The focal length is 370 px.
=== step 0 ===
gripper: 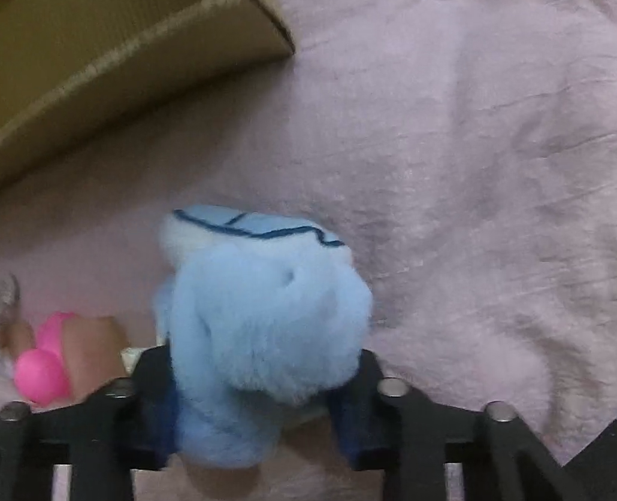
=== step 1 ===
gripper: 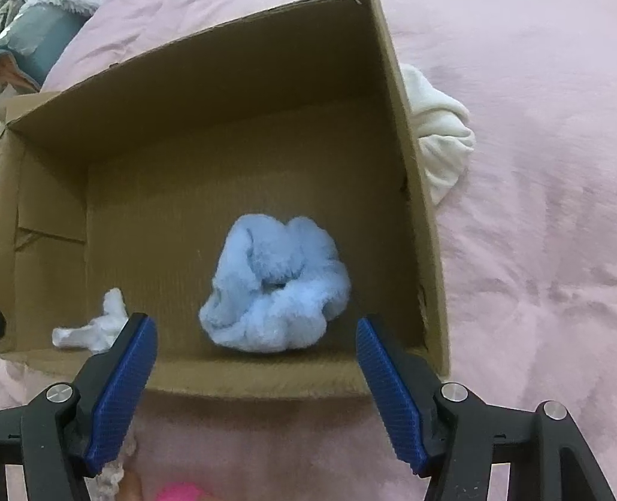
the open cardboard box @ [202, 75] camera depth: 20.5 cm.
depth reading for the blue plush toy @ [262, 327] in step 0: 7.6 cm.
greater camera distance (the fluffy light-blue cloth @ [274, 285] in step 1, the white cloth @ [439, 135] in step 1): The white cloth.
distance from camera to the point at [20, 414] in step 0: 6.0 cm.
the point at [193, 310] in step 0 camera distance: 8.8 cm.
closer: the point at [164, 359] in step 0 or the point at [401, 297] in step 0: The point at [164, 359] in step 0.
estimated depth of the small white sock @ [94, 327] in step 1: 24.0 cm.
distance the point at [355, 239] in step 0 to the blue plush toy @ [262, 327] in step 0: 5.9 cm.
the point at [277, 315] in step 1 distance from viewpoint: 18.7 cm.
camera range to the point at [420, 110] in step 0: 12.1 cm.
